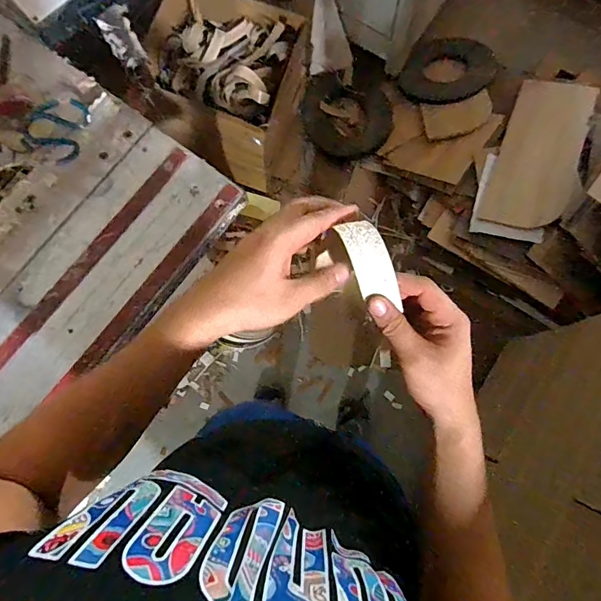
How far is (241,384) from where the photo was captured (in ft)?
4.940

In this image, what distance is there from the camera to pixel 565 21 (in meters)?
1.718

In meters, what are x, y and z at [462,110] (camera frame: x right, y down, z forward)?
(0.557, -0.652, 1.442)

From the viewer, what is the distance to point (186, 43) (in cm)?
135.4

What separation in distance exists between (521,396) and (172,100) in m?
1.291

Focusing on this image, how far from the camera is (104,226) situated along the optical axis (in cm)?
76.1

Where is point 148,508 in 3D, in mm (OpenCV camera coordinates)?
(-97, 132, 266)

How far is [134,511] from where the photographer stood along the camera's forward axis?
10.30 inches

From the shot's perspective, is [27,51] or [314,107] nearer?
[27,51]

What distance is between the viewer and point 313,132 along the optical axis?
5.203 feet

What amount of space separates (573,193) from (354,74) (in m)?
0.890

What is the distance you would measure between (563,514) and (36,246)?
1029mm

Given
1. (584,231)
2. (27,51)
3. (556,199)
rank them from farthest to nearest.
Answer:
(556,199) → (584,231) → (27,51)

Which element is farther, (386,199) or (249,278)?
(386,199)

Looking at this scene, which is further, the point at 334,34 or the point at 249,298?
the point at 334,34

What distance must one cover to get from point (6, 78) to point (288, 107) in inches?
36.95

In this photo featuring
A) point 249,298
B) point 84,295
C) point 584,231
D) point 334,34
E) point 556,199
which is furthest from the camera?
point 334,34

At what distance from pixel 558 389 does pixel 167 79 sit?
57.89 inches

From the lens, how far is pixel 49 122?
2.443 ft

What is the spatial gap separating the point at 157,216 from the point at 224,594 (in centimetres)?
64.3

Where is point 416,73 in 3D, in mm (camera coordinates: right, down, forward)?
(422, -826, 1536)

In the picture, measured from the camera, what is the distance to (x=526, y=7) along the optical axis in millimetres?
1843

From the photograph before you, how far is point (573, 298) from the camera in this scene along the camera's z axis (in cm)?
116.0
